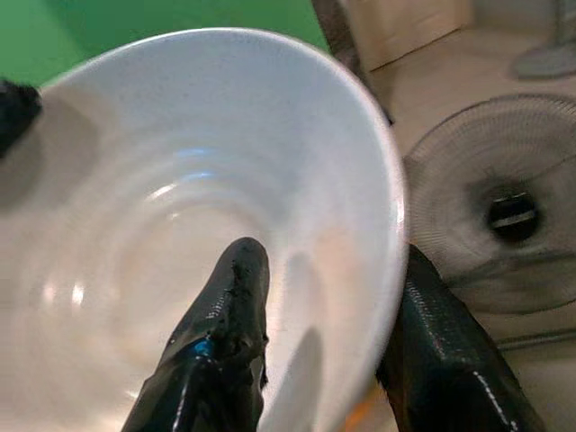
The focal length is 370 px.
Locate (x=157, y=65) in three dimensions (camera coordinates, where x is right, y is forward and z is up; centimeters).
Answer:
(-5.1, 14.0, 5.6)

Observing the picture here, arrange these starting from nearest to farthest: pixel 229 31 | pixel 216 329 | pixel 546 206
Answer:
pixel 216 329 → pixel 229 31 → pixel 546 206

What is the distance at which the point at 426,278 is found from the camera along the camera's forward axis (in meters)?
0.070

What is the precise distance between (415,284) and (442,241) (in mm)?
743

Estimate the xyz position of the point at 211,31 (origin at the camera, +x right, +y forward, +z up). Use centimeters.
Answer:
(-2.8, 12.9, 6.4)

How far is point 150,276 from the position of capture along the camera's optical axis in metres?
0.149

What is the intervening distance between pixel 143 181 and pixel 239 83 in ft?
0.196

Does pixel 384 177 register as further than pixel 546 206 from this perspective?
No

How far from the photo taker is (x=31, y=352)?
0.430ft

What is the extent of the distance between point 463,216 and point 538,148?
0.180 m

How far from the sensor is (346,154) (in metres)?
0.102

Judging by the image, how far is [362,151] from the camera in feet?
0.307

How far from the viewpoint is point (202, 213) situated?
0.151m

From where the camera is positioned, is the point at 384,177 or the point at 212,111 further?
the point at 212,111

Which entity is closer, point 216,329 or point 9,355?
point 216,329

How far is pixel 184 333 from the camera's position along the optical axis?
2.59 inches

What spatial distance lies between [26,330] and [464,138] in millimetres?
758

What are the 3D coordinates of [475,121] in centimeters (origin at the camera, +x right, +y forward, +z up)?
(36.1, 69.9, 17.4)

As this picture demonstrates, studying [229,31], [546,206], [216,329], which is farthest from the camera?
[546,206]

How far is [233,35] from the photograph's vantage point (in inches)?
4.95

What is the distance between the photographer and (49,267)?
0.147 metres

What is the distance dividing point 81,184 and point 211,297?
110mm

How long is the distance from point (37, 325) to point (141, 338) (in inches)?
1.58
